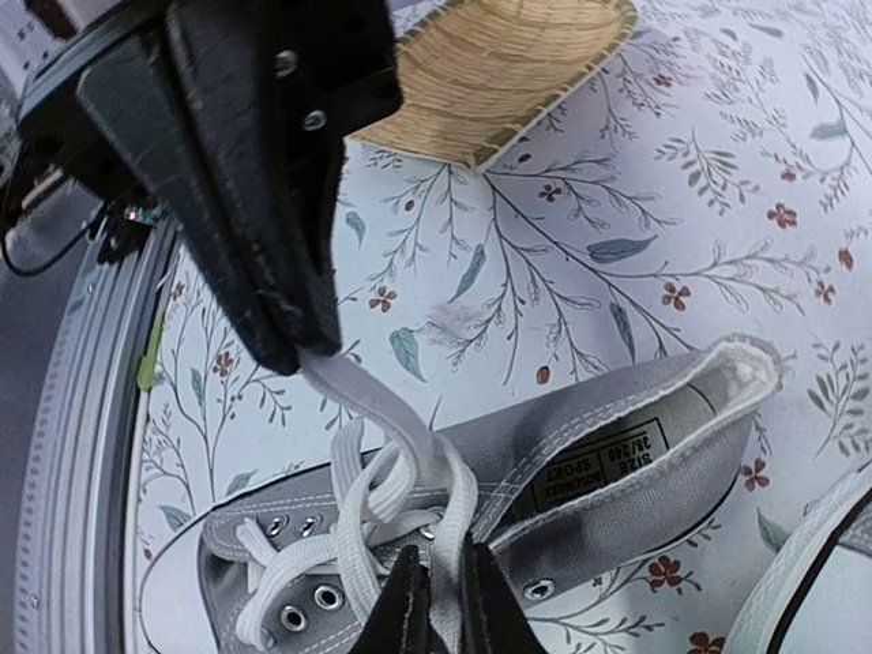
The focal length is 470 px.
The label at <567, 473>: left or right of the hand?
Right.

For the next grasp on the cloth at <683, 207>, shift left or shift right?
Right.

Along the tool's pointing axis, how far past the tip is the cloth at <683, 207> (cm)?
14.7 cm.

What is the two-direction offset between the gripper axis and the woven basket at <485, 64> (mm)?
34 mm to the right, 129 mm up.

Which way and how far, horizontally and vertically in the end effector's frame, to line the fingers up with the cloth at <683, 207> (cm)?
12.1 cm to the right, 5.2 cm up.

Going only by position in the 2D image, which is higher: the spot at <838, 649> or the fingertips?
The fingertips.

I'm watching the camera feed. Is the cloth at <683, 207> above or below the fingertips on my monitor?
Above.

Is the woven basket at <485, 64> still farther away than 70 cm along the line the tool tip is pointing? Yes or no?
No.

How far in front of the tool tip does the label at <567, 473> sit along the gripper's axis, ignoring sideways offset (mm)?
30 mm.

